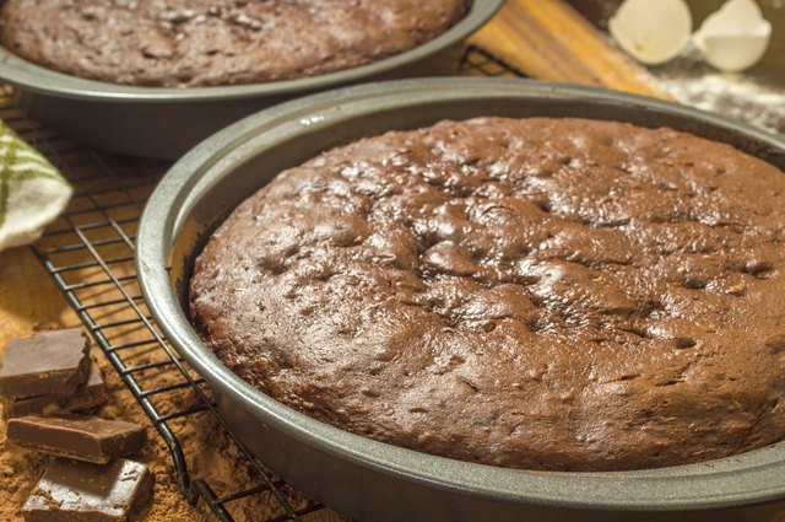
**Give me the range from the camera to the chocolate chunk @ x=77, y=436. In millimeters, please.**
445

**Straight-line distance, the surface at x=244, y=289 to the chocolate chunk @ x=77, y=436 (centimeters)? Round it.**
6

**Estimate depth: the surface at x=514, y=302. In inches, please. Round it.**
17

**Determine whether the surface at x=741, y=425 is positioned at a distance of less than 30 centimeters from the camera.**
No

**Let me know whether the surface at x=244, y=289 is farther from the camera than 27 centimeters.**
Yes

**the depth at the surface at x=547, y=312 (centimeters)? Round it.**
44

